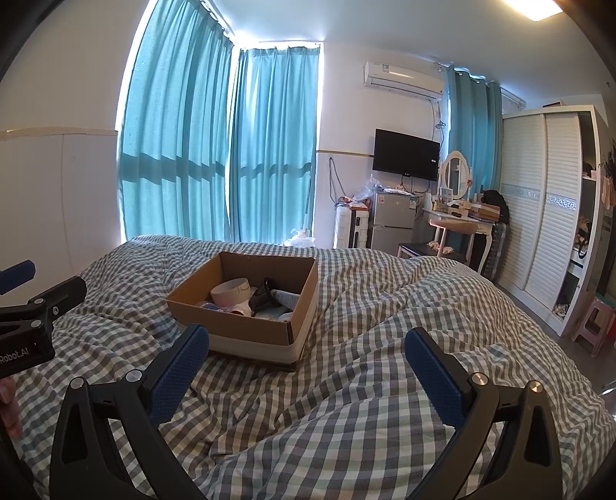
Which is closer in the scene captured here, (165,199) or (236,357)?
(236,357)

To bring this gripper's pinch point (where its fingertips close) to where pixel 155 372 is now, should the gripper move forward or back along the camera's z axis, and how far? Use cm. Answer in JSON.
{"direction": "back", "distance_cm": 6.5}

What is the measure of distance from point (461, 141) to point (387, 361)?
9.180ft

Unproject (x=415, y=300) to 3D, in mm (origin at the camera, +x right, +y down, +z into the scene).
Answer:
(234, 92, 476)

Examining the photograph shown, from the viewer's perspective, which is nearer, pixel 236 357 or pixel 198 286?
pixel 236 357

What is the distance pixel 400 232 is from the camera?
2062 mm

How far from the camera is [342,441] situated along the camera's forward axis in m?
0.151

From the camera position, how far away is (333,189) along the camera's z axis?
92.91 inches

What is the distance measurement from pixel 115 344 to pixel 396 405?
37.6cm

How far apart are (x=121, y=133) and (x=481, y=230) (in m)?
2.897

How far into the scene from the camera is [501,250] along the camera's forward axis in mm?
1982

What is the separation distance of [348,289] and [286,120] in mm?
2287

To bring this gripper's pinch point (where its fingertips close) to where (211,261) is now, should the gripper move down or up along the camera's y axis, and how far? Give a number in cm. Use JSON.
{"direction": "up", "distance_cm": 2.9}

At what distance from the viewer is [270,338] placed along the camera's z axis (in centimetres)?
31.4

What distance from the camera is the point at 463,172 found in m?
2.085

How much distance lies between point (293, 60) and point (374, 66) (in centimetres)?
88.9

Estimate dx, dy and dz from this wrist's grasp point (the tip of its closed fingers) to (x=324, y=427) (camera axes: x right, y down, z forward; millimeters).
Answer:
(15, 120, 50)

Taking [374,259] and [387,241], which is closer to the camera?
[374,259]

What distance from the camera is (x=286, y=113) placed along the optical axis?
2179 mm

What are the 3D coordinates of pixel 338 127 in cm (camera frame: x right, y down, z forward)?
(31.6, -132.5, 213.7)

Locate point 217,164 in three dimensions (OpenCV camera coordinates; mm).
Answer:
(-876, -917, 2069)

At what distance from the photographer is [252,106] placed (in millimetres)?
2139

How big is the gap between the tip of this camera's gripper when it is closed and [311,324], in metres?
0.294

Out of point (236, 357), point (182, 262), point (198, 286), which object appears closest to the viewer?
point (236, 357)

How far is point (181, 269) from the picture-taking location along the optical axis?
0.609m

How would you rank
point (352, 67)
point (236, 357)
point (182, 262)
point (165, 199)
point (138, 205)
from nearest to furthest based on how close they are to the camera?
point (236, 357) < point (182, 262) < point (138, 205) < point (165, 199) < point (352, 67)

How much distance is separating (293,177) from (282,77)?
3.880ft
